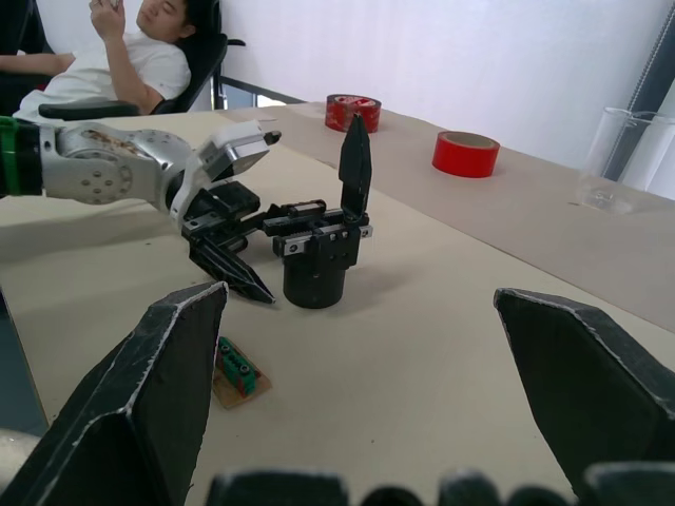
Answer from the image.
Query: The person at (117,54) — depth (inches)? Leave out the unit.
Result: 48.4
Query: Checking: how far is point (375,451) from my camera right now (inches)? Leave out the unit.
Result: 8.2
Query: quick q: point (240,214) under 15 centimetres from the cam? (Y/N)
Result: N
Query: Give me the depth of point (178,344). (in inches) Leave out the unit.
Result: 2.9
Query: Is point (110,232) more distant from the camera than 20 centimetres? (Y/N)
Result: Y
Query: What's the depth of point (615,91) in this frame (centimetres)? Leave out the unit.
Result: 80.2
